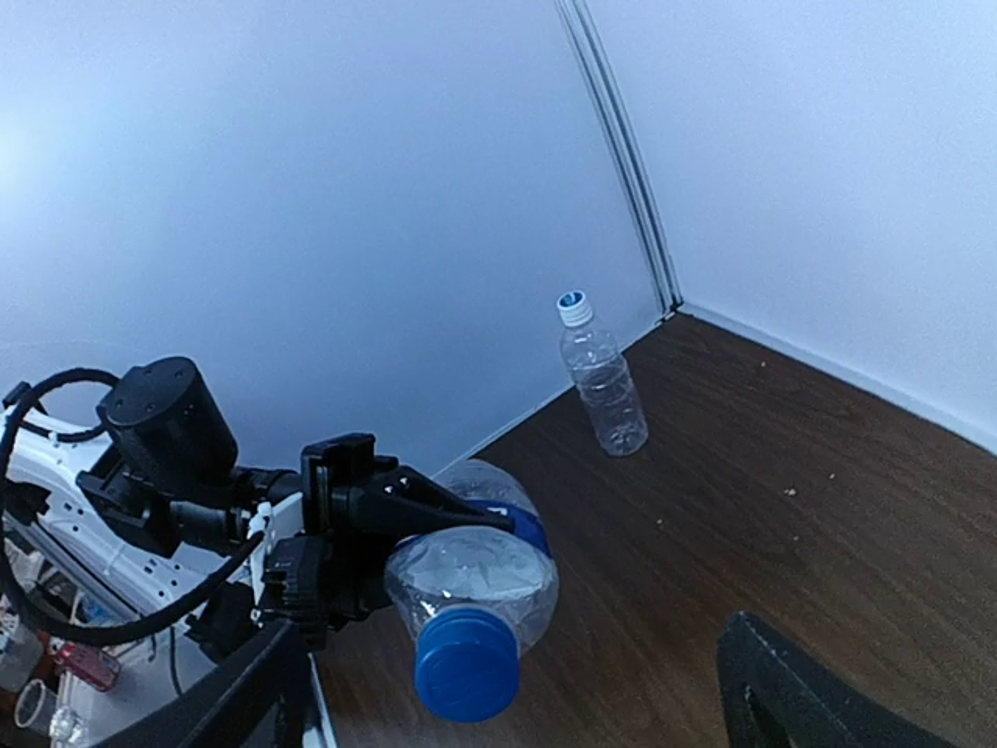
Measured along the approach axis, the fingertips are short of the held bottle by 7.2 cm.
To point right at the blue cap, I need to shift 1.2 cm to the left and 3.9 cm down.
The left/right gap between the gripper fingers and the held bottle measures 1.2 cm to the left.
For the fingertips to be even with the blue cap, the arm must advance 2.5 cm.
